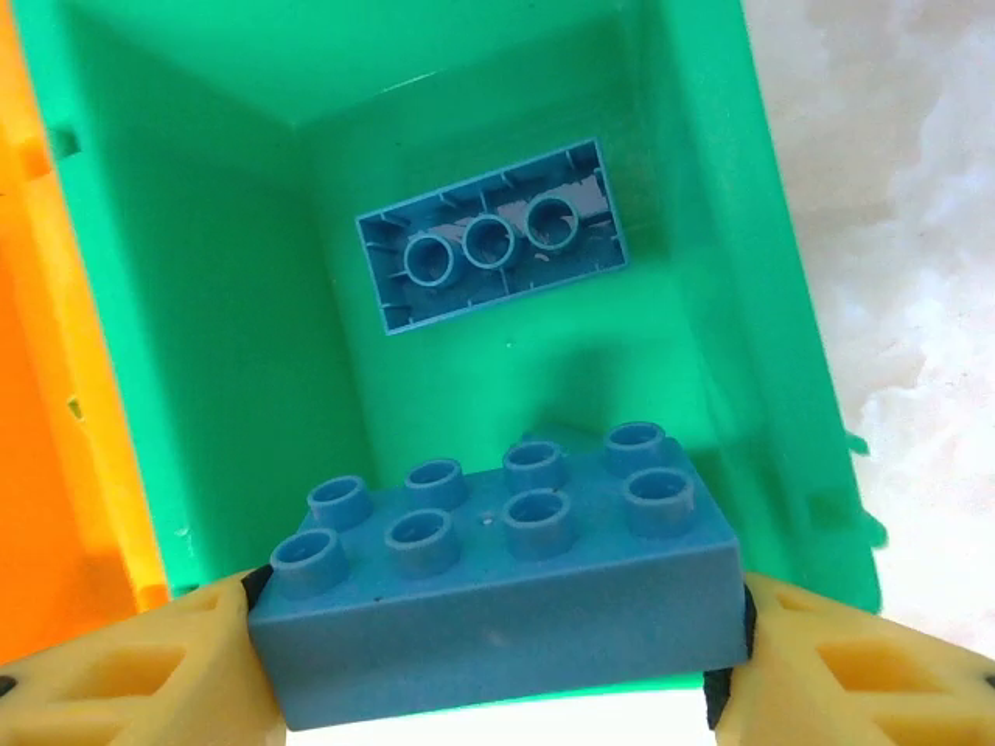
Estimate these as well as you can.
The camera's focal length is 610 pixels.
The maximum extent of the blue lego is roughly 6 centimetres.
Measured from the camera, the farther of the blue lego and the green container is the green container.
